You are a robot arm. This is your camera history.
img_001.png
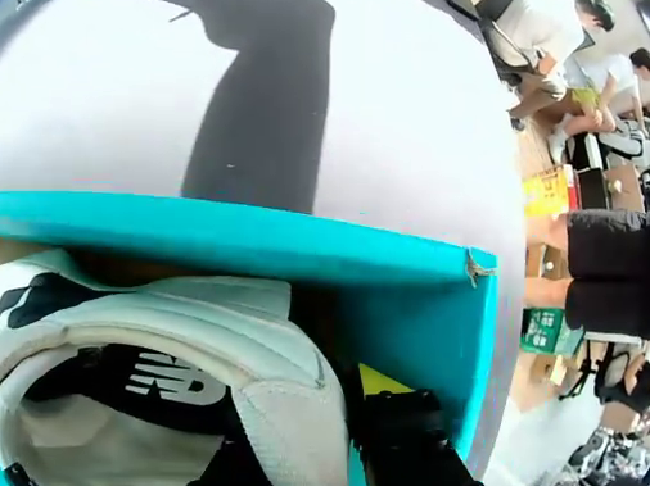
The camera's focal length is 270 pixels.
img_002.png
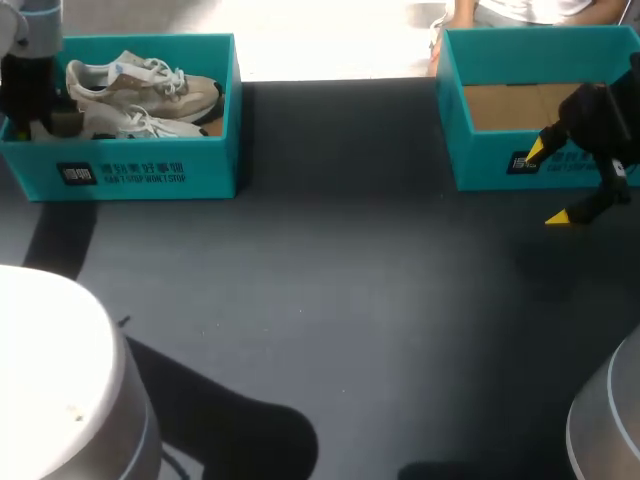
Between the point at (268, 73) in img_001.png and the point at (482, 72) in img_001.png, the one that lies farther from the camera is the point at (482, 72) in img_001.png.
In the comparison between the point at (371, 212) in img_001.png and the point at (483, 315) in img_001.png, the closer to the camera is the point at (483, 315) in img_001.png.
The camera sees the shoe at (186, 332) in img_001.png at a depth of 7 cm.
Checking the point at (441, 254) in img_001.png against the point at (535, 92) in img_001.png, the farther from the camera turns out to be the point at (535, 92) in img_001.png.
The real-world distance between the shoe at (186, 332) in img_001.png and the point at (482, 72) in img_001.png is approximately 45 cm.
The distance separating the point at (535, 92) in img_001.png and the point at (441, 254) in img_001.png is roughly 188 cm.
